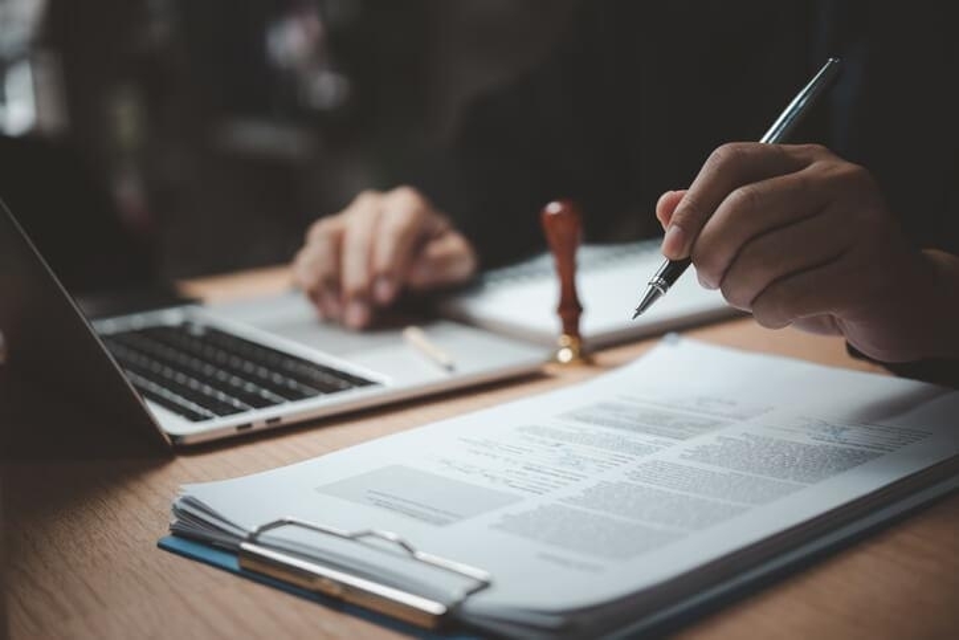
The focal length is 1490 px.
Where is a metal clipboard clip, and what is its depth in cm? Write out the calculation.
Pixel: (356, 583)
Endpoints: (240, 549), (486, 586)
Size in the image = √((486 - 240)² + (586 - 549)²) = 249 px
Real size ≈ 8.1 cm
Depth = focal length × real size / size in the image = 1490 × 8.1 / 249 = 48.5 cm
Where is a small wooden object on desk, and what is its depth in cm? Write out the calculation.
Pixel: (566, 270)
Endpoints: (560, 200), (571, 362)
Size in the image = √((571 - 560)² + (362 - 200)²) = 162 px
Real size ≈ 8.1 cm
Depth = focal length × real size / size in the image = 1490 × 8.1 / 162 = 74.5 cm
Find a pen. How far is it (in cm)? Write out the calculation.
Pixel: (771, 138)
Endpoints: (633, 318), (837, 58)
Size in the image = √((837 - 633)² + (318 - 58)²) = 330 px
Real size ≈ 13.7 cm
Depth = focal length × real size / size in the image = 1490 × 13.7 / 330 = 61.9 cm
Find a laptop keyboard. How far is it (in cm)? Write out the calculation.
Pixel: (219, 370)
Endpoints: (110, 351), (375, 383)
Size in the image = √((375 - 110)² + (383 - 351)²) = 267 px
Real size ≈ 12.7 cm
Depth = focal length × real size / size in the image = 1490 × 12.7 / 267 = 70.9 cm
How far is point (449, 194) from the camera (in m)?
1.07
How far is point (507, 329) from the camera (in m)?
0.79
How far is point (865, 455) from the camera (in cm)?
55.4
